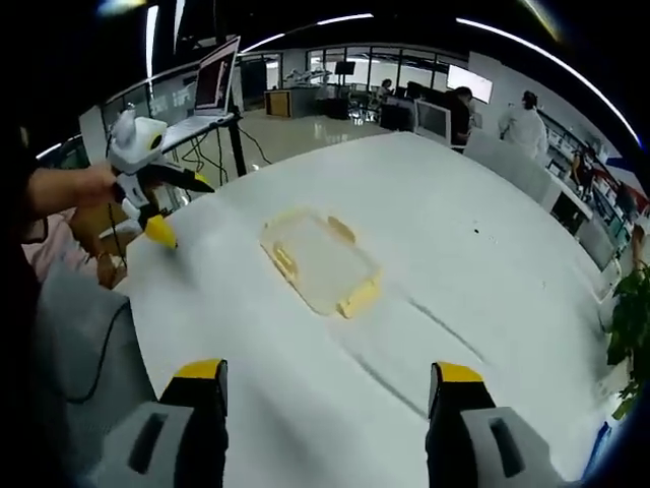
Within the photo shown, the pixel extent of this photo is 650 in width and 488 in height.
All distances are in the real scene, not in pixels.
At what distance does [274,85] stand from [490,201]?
6.579 meters

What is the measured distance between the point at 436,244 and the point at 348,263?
0.162m

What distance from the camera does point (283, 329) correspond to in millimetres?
233

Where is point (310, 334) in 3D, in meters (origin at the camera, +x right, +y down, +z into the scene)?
(-0.018, 0.083, 0.230)

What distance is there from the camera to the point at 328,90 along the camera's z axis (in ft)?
13.184

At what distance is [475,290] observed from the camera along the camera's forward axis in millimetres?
269

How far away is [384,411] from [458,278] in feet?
0.730

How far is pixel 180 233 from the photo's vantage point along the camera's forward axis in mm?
342

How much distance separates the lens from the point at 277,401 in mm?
179

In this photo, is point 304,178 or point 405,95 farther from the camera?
point 405,95

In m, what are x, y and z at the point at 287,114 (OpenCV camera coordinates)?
(-0.866, -3.286, 3.925)

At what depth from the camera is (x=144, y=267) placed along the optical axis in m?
0.284

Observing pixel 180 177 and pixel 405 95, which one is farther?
pixel 405 95

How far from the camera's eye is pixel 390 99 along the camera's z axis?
3.292m

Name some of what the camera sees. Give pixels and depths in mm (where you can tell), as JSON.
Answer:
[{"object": "white table", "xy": [489, 264], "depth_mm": 303}, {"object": "laptop", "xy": [214, 75]}, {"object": "clear container", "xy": [318, 262]}]

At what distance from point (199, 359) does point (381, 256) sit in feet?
0.927

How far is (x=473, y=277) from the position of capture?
11.24 inches

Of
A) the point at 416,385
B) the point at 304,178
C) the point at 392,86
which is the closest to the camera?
the point at 416,385
